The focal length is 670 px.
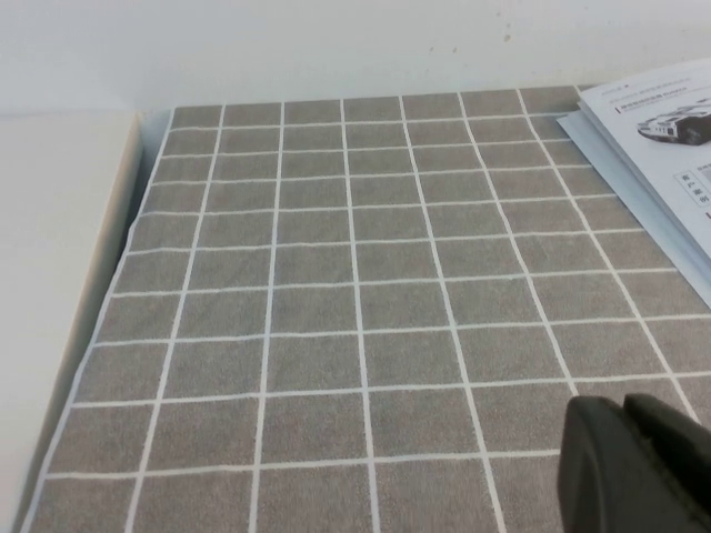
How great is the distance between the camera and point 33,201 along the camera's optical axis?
0.456 m

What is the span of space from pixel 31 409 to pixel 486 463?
21.0cm

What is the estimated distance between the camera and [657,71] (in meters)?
0.578

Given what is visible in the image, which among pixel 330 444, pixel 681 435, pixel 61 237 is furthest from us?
pixel 61 237

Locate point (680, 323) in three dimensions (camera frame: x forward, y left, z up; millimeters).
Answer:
(356, -173, -26)

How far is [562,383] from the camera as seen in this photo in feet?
1.063

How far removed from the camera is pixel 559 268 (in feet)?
1.285

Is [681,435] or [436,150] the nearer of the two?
[681,435]

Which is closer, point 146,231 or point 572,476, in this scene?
point 572,476

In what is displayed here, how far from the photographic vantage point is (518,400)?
31.5 cm

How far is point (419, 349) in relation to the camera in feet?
1.117

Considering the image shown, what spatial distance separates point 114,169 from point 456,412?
0.315m

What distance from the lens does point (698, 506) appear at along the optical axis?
7.8cm

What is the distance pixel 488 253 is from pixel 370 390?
13.0 cm

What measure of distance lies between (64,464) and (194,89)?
35.3cm

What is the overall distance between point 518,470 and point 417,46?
37.3 centimetres

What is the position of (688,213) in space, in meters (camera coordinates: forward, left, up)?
(0.421, -0.209, 0.038)

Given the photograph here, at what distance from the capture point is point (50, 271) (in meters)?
0.398

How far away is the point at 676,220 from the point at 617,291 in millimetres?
83

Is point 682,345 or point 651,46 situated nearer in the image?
point 682,345

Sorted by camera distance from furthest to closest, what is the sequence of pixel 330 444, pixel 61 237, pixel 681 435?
pixel 61 237 → pixel 330 444 → pixel 681 435

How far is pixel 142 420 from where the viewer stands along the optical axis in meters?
0.307

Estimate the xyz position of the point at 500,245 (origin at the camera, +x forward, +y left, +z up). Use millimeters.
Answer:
(409, -91, 18)
